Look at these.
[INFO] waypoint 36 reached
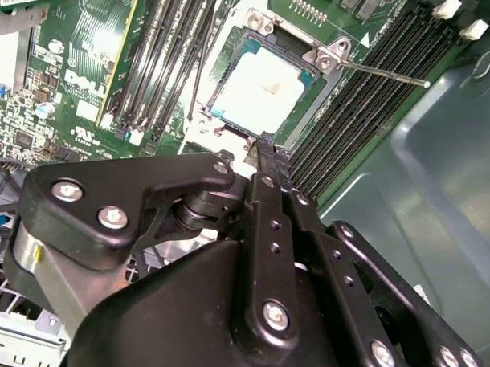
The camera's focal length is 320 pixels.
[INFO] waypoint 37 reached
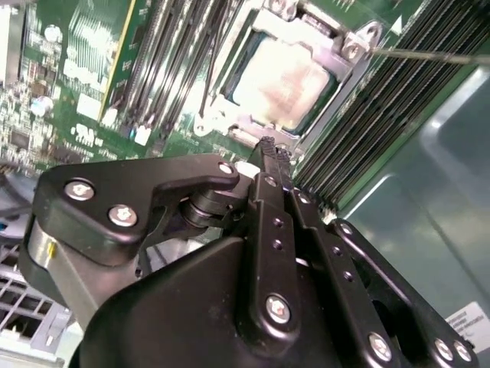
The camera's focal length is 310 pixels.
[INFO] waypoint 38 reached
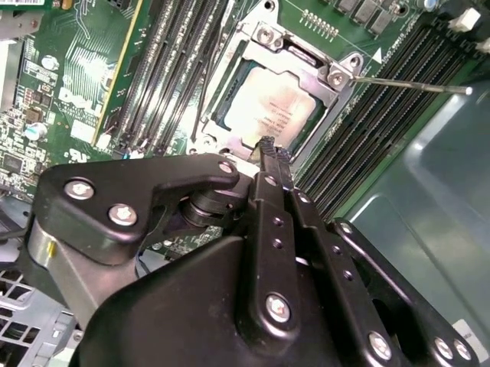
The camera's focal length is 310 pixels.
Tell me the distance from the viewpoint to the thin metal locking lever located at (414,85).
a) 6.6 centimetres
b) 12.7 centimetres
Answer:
b) 12.7 centimetres
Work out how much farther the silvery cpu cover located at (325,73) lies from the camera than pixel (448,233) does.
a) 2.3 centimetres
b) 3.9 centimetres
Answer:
a) 2.3 centimetres
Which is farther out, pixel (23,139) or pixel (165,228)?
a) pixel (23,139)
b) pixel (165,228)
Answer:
a) pixel (23,139)
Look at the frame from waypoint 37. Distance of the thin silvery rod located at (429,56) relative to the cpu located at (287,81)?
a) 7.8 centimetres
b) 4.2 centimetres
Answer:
a) 7.8 centimetres
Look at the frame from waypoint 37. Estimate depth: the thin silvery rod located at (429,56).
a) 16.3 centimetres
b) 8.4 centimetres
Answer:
a) 16.3 centimetres
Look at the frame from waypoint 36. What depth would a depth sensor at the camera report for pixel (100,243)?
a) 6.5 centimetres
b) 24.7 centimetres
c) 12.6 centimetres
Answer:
a) 6.5 centimetres
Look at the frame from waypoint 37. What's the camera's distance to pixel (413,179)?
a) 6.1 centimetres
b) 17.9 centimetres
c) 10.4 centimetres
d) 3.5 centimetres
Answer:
b) 17.9 centimetres
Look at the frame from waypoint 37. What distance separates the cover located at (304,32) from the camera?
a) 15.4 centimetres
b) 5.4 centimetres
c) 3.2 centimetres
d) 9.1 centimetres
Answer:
a) 15.4 centimetres
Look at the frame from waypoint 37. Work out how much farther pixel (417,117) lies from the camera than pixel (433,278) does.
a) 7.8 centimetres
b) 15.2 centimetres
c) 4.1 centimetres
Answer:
c) 4.1 centimetres
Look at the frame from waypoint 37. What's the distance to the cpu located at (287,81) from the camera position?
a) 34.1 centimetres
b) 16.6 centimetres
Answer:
b) 16.6 centimetres
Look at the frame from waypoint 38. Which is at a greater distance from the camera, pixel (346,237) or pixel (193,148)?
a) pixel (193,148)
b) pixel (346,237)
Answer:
a) pixel (193,148)
